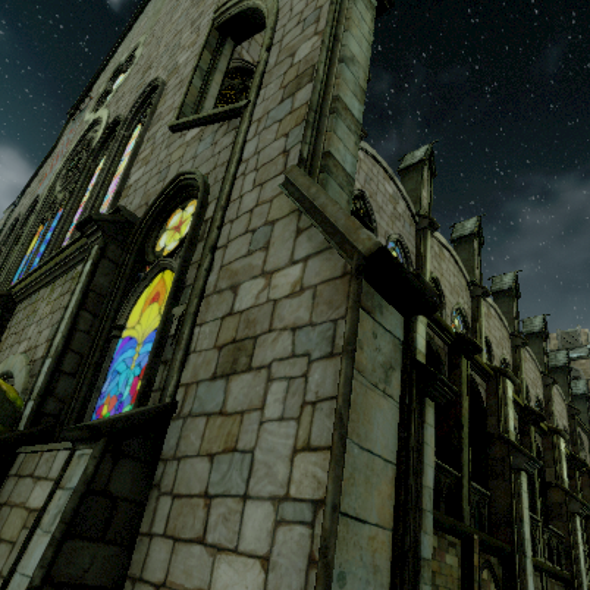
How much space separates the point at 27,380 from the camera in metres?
8.74

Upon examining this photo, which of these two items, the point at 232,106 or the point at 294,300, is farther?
the point at 232,106

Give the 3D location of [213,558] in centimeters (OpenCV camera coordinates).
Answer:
(-71, 229, 382)

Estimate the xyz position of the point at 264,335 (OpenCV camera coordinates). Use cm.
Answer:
(-33, 44, 496)

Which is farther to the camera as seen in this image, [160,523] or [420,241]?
[420,241]

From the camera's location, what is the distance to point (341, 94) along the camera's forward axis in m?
6.82

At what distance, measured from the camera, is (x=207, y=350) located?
5534 millimetres

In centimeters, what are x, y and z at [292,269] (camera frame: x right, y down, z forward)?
(-3, -26, 524)

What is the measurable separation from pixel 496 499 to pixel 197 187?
1218 centimetres

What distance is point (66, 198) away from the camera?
16.8m

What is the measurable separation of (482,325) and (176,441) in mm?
21900

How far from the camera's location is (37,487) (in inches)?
222

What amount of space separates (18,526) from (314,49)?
8.02 meters

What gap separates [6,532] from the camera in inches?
216

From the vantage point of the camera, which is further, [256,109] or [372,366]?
[256,109]

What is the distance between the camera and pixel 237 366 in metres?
4.99

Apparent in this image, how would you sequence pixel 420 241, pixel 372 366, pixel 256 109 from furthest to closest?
pixel 420 241 → pixel 256 109 → pixel 372 366

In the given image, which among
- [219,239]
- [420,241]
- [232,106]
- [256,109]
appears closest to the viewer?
[219,239]

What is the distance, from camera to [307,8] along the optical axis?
8930mm

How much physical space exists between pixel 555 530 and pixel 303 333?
16653 mm

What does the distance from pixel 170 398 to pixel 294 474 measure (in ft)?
7.33

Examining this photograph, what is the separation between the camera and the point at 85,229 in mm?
9085

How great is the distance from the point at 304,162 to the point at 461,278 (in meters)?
20.7
